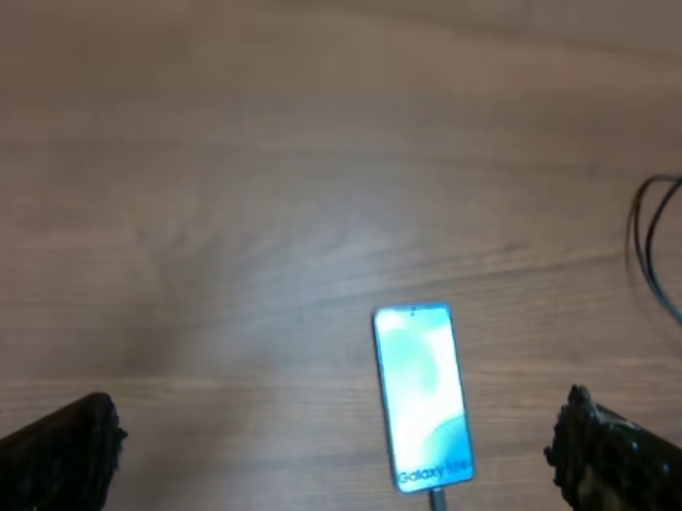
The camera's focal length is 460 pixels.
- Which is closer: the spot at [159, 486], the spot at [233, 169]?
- the spot at [159, 486]
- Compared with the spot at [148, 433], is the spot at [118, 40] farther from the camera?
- yes
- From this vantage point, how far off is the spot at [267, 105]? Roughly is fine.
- 0.45 m
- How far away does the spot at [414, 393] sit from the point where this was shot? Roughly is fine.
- 0.41 m
